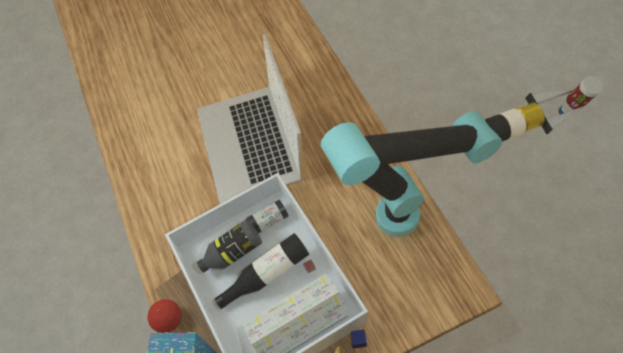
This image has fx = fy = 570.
the surface at (600, 265) vs the box near (297, 317) closest	The box near (297, 317)
farther target (the surface at (256, 31), the surface at (342, 211))	The surface at (256, 31)
the surface at (14, 233) distance from lens	7.6 feet
the bottle near (265, 269) range from camera	4.1 feet
lens-to-surface at (216, 168) distance	4.9 feet
the surface at (386, 340) z-depth	4.0 feet
the surface at (209, 266) camera distance	4.3 feet
